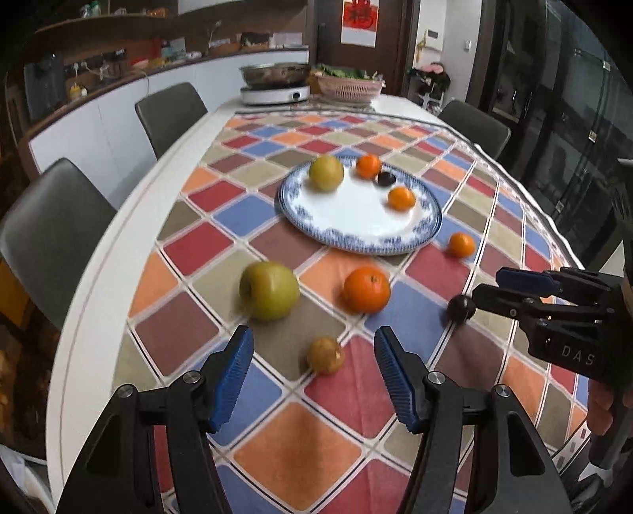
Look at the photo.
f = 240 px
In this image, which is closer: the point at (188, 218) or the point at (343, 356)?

The point at (343, 356).

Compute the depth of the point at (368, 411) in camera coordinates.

About 154 millimetres.

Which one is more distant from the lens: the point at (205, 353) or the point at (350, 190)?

The point at (350, 190).

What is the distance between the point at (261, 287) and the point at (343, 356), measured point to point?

About 77 millimetres.

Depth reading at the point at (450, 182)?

About 374 millimetres.

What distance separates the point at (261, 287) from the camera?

About 172 millimetres.

